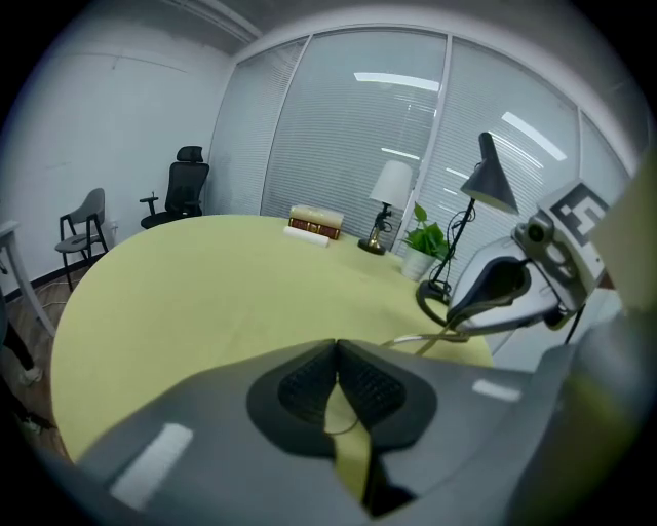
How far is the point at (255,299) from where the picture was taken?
22.4 cm
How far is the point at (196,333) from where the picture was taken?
14.0 cm
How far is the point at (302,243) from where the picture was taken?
50.2 cm
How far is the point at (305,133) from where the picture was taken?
88.5 cm
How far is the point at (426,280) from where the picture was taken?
43.8 cm
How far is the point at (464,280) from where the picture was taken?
12.8 cm
